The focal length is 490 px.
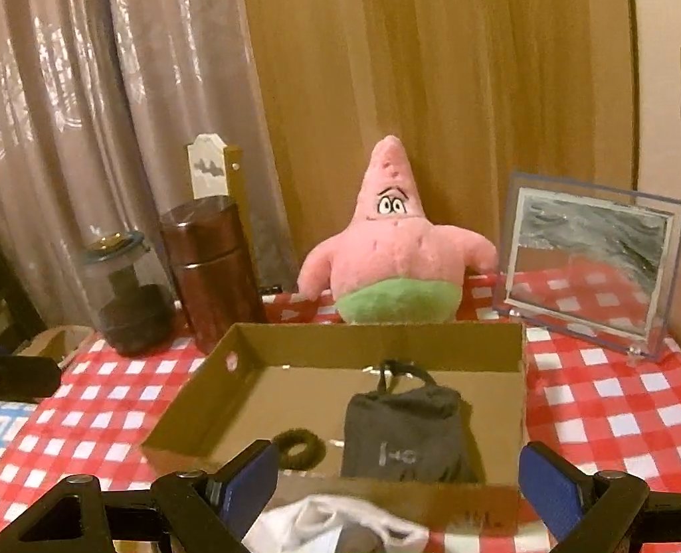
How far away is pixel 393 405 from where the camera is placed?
0.467 metres

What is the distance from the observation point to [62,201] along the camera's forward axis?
5.890ft

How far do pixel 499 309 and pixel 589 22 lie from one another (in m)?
0.400

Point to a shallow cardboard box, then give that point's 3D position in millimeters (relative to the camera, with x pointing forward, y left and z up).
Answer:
(281, 336), at (579, 70, -70)

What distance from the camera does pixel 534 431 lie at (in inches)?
16.61

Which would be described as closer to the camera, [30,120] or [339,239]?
[339,239]

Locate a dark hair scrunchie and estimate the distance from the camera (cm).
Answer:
(301, 443), 47.2 cm

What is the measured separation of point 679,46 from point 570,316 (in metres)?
0.346

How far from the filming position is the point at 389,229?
22.66 inches

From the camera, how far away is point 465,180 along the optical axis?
0.656 metres

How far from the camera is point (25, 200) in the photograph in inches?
71.38

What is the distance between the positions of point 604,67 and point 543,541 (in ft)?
1.858

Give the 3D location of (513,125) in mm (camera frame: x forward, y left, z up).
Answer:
(608, -221, 204)

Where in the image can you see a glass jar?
(128, 297)

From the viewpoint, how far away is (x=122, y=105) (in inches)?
61.76

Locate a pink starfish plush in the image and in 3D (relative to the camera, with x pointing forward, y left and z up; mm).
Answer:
[397, 243], at (562, -64, 37)

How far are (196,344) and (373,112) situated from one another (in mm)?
398

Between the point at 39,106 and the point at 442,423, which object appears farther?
the point at 39,106

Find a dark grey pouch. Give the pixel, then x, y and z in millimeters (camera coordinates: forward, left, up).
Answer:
[404,429], at (430, -56, -138)

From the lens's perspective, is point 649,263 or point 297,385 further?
point 297,385

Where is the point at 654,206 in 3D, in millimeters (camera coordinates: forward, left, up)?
(441, -322, 82)

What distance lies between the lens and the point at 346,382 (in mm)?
547

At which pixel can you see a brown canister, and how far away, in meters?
(214, 270), 0.615 meters
